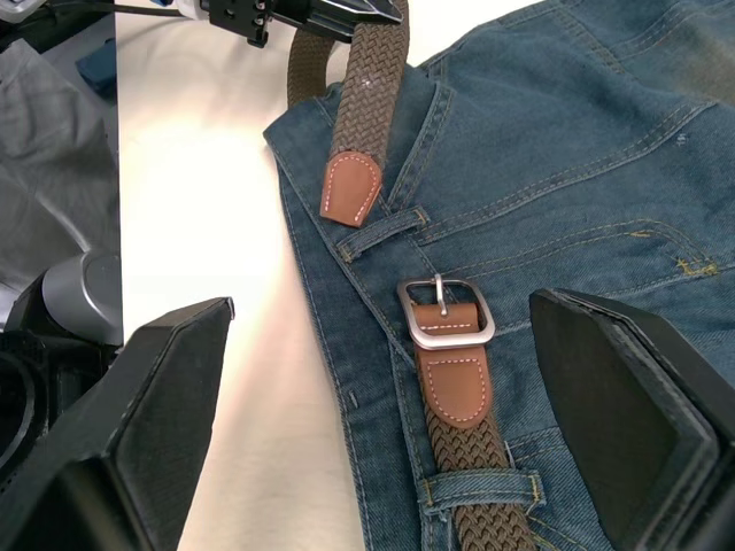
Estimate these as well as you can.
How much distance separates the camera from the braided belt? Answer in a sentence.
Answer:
The braided belt is at a depth of 23.7 centimeters.
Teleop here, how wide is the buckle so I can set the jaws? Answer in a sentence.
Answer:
Width-wise, the buckle comes in at 3.8 centimeters.
